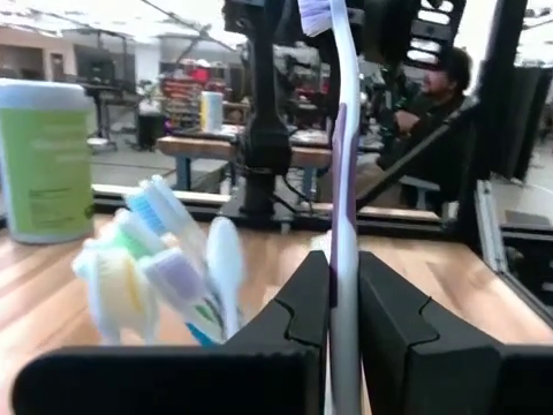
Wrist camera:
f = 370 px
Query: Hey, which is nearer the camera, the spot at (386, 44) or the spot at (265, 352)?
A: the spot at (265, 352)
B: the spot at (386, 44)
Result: A
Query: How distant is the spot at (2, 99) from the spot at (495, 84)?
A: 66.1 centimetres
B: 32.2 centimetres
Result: A
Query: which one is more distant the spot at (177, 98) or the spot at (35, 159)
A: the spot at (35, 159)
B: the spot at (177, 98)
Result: B
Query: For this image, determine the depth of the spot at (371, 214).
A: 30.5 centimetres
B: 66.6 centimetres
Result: B
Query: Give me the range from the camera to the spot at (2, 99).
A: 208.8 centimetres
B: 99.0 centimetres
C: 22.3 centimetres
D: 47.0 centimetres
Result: D
